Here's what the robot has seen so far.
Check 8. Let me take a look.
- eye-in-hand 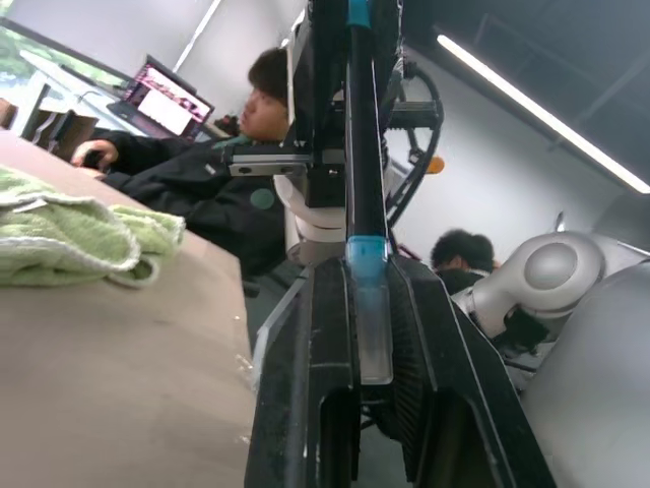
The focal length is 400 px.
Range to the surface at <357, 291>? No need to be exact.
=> The depth is 8 cm.
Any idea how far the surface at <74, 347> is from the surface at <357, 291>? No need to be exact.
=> Looks like 29 cm.
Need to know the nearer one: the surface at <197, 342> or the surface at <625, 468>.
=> the surface at <625, 468>
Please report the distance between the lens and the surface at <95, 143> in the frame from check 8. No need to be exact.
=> About 92 cm.
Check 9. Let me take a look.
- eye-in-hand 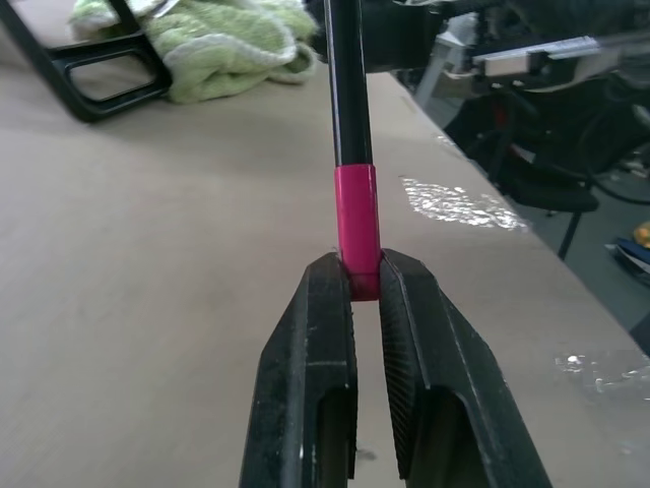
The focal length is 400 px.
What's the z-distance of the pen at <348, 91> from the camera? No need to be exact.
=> 10 cm.
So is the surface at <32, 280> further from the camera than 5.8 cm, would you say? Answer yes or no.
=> Yes
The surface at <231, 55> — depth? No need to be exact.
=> Roughly 27 cm.
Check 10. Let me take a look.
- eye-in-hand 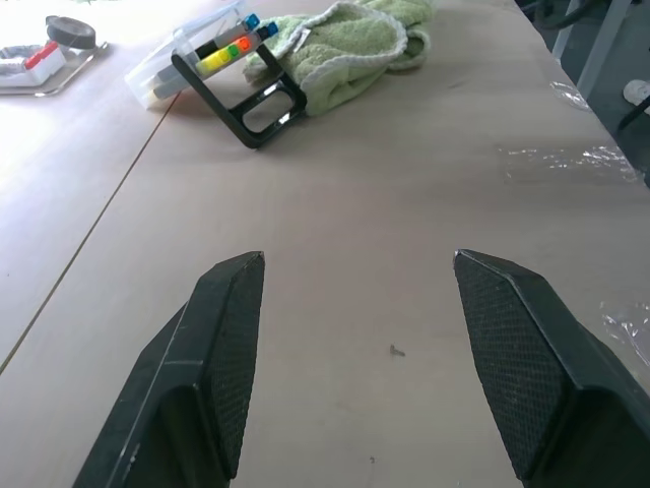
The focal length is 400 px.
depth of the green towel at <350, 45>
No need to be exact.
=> 38 cm, roughly.
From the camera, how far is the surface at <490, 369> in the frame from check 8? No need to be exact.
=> Around 6 cm.
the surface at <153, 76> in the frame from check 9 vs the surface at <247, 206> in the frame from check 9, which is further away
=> The surface at <153, 76> in the frame from check 9, I'd say.
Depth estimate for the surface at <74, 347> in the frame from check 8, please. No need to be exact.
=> The depth is 29 cm.
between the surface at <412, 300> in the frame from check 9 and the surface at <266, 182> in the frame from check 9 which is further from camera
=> The surface at <266, 182> in the frame from check 9.
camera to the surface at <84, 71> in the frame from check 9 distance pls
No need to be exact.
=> I'd estimate 25 cm.
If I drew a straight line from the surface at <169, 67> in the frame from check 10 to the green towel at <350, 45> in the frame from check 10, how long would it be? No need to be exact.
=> Just about 17 cm.
